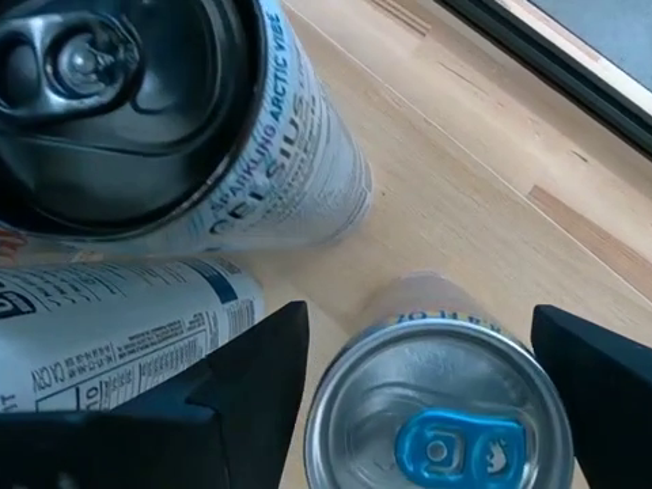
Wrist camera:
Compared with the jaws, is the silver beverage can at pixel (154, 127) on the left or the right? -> left
